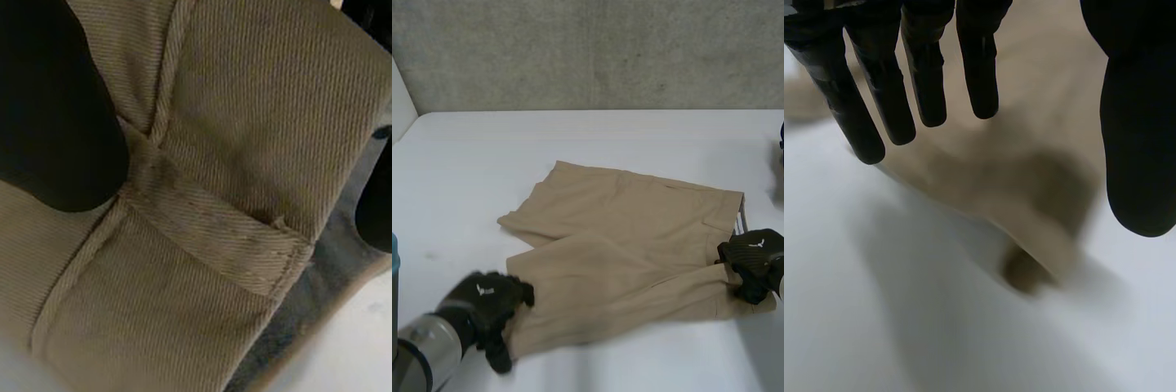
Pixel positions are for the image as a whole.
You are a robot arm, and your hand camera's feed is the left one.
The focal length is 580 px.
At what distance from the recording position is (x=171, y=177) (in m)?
0.112

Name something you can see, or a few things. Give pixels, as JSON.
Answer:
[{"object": "waistband", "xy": [190, 257]}]

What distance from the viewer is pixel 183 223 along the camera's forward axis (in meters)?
0.110

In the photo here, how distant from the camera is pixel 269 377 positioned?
150mm

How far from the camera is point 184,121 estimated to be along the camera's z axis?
0.108 m

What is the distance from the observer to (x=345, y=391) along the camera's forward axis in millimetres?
158

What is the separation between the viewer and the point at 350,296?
17.8 centimetres

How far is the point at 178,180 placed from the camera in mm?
111
